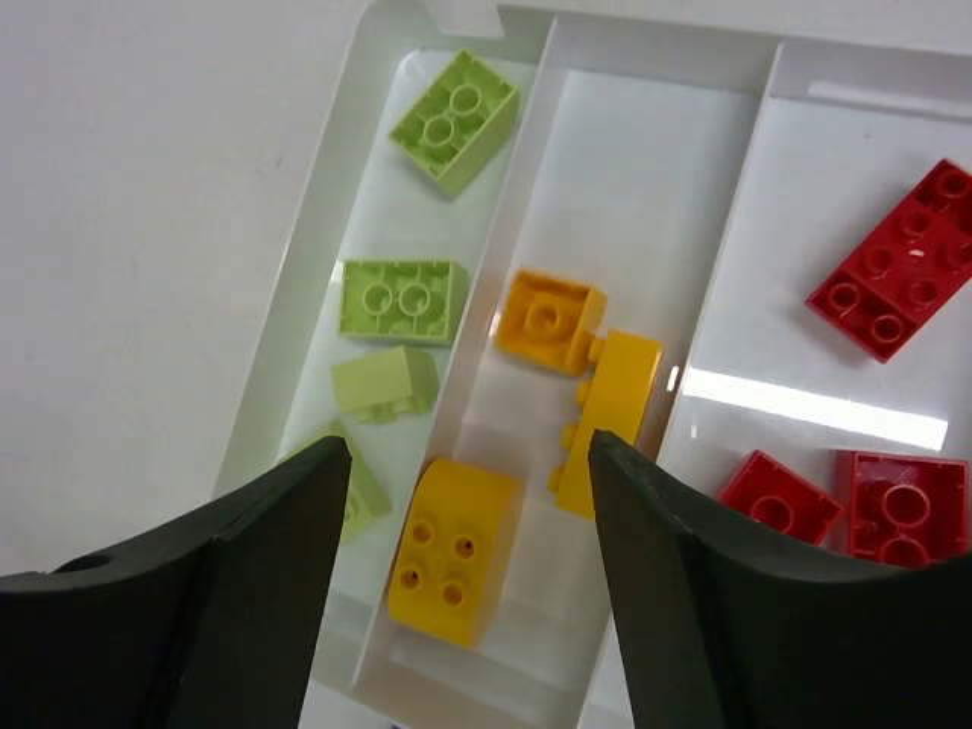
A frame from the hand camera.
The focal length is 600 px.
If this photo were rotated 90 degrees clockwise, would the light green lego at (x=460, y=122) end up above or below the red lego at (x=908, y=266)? Above.
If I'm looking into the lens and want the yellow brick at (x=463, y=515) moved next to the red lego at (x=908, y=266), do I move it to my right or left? Left.
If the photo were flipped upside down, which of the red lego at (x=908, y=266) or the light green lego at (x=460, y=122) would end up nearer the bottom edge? The light green lego.
